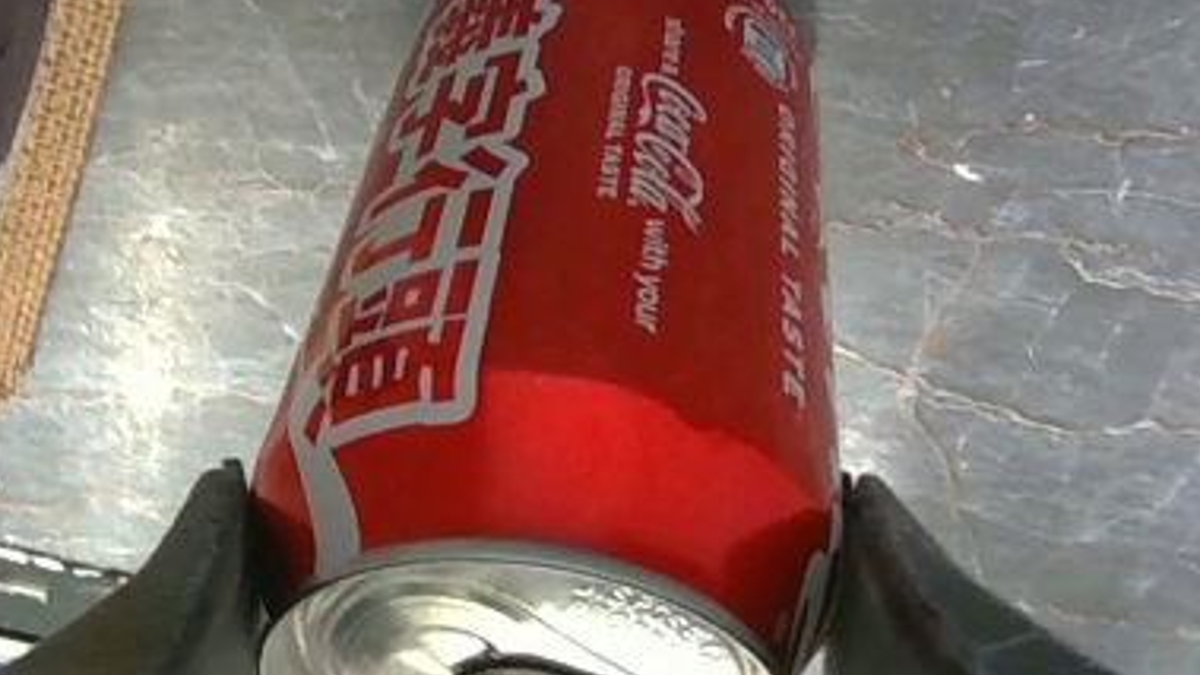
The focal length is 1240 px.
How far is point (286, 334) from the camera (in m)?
0.253
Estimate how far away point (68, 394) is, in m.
0.272
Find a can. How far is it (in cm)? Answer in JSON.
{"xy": [546, 467], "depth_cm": 11.4}
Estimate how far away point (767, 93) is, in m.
0.165
